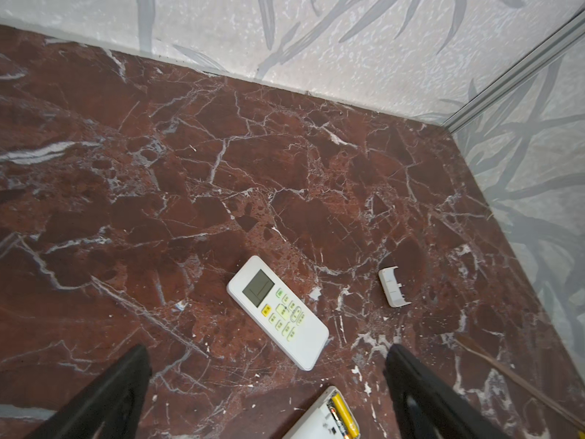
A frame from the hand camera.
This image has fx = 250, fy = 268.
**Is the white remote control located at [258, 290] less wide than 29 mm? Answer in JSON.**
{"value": false}

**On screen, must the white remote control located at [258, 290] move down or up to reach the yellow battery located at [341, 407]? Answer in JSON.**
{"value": "down"}

